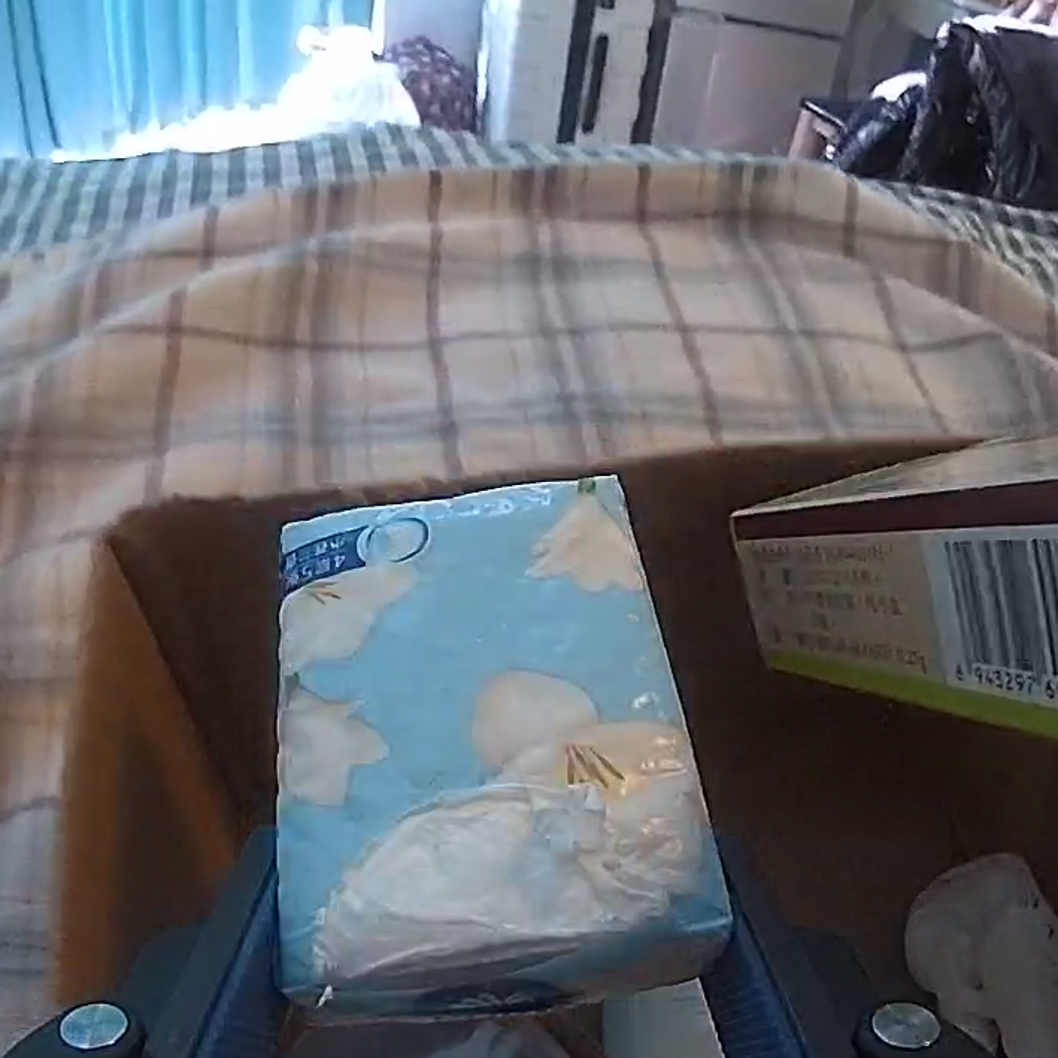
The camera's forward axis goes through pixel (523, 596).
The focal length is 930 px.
Report x, y, z in inches for the blue tissue pack, relative to the camera, with axes x right, y down, z forward.
Answer:
[0.0, 0.5, 4.2]
